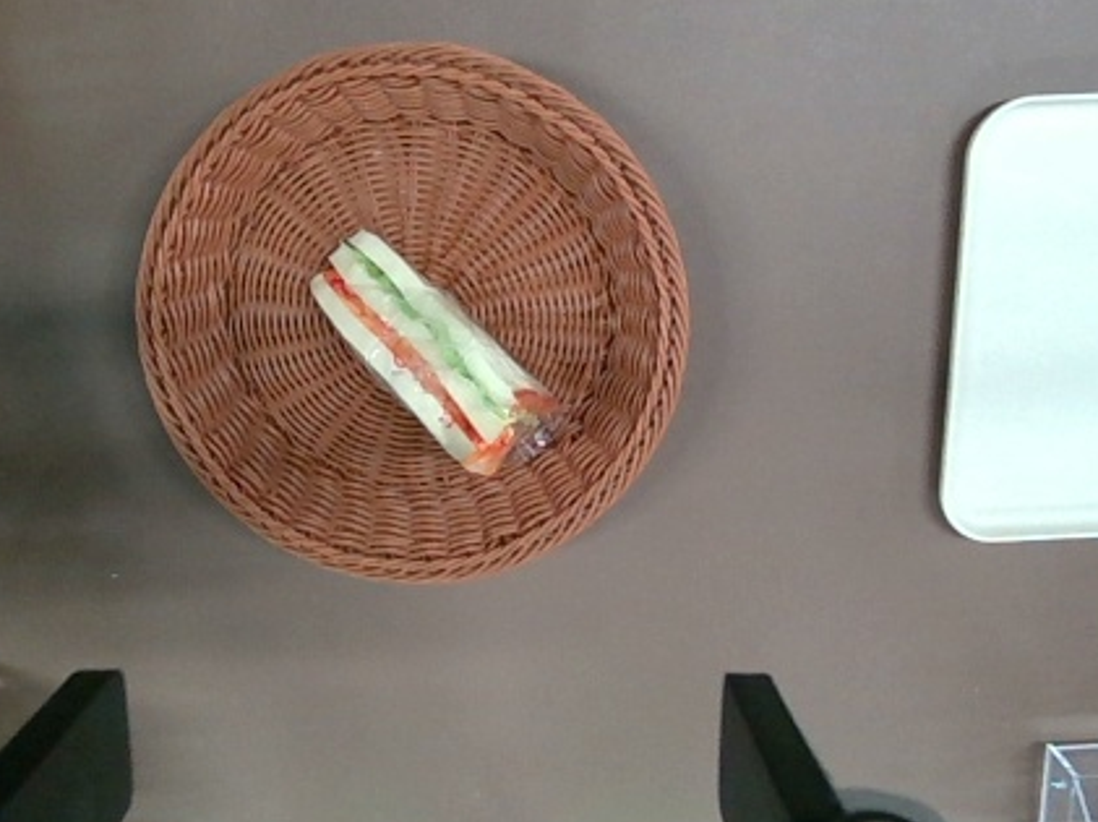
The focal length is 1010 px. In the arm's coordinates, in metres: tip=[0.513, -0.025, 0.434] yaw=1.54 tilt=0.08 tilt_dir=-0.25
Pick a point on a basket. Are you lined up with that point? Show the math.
Basket: at (439, 147)
Going straight down, the gripper lands at: (493, 279)
Gap right in the image ~ -0.029 m
Gap up in the image ~ 0.073 m
Image right, in the arm's axes = (cos(yaw), sin(yaw)) = (cos(1.54), sin(1.54)) = (0.031, 1.000)
Image up, in the arm's axes = (-sin(yaw), cos(yaw)) = (-1.000, 0.031)
Move = gap right * image right + gap up * image up = -0.029 * (0.031, 1.000) + 0.073 * (-1.000, 0.031) = (-0.074, -0.027) m
New position = tip + move = (0.513, -0.025) + (-0.074, -0.027) = (0.439, -0.052) m
Distance to move = sqrt((-0.074)**2 + (-0.027)**2) = 0.079 m
Lined up (within 0.02 m)? 0.079 >= 0.02, so no
